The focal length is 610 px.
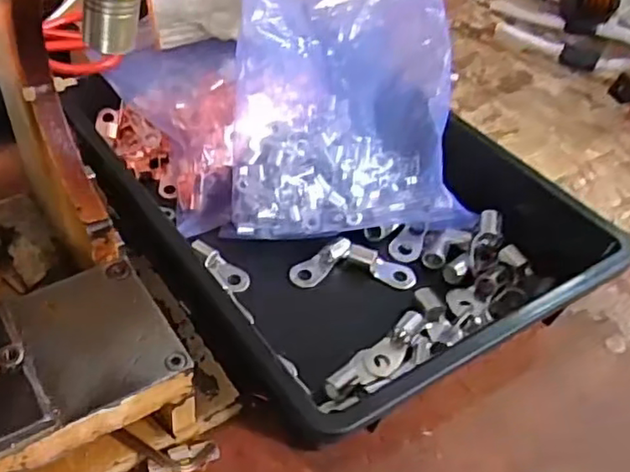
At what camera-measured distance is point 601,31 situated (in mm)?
674

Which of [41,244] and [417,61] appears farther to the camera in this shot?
[417,61]

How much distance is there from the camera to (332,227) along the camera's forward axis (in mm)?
460

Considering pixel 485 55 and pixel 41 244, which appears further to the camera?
pixel 485 55

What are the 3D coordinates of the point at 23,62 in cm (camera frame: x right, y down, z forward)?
(-15.6, -9.3, 31.2)

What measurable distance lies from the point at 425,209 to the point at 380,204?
0.106ft

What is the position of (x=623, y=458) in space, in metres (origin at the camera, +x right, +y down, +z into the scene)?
(0.177, 0.135, 0.405)

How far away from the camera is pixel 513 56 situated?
690mm

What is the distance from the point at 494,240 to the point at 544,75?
0.266 m

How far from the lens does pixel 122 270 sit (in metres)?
0.336

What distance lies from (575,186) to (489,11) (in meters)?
0.267

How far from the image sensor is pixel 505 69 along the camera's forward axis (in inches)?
26.23

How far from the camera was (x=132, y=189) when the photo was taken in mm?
409

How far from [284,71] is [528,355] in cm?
26.6

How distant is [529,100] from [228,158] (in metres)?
0.308

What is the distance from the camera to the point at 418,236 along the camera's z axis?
49.2cm

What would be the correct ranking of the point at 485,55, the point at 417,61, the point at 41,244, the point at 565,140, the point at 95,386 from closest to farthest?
the point at 95,386, the point at 41,244, the point at 417,61, the point at 565,140, the point at 485,55

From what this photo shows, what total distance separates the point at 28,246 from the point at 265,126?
0.662ft

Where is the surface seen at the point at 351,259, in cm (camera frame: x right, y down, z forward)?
(2.1, 1.9, 46.3)

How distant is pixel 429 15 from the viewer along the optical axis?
512mm

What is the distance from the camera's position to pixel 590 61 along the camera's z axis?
657mm

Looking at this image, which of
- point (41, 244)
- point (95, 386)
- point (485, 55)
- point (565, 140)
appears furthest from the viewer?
point (485, 55)
